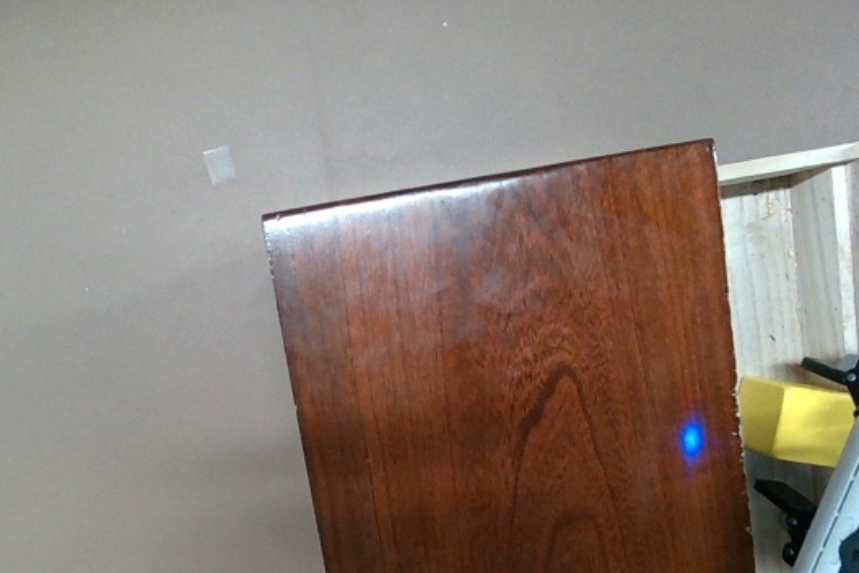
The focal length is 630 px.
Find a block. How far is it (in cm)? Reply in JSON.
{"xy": [794, 422], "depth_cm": 40.2}
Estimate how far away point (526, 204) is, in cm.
35.2
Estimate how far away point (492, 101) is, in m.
0.541
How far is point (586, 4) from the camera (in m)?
0.528
